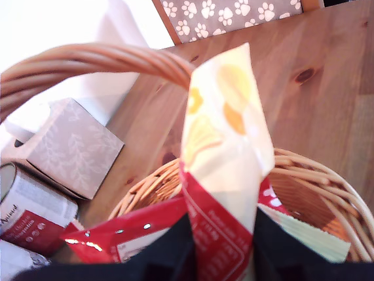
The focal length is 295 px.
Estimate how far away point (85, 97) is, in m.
0.583
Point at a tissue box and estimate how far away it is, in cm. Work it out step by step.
Pixel: (73, 147)
Edge pixels: (38, 131), (108, 172)
Size in the image = √((108 − 38)² + (172 − 131)²) = 81 px
Physical size ≈ 12.5 cm
Distance = focal length × physical size ÷ size in the image = 295 × 12.5 ÷ 81 = 45.5 cm
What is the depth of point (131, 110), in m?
0.600
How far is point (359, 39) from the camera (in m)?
0.405
